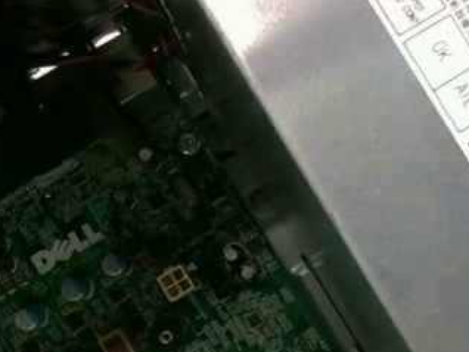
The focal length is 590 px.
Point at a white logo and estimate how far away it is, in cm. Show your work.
Position in the image: (74, 245)
Edges: (34, 267), (93, 231)
Size in the image = √((93 − 34)² + (267 − 231)²) = 69 px
True size ≈ 2.5 cm
Distance = focal length × true size / size in the image = 590 × 2.5 / 69 = 21.4 cm
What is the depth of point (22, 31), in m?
0.154
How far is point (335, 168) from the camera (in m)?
0.074
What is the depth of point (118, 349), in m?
0.207
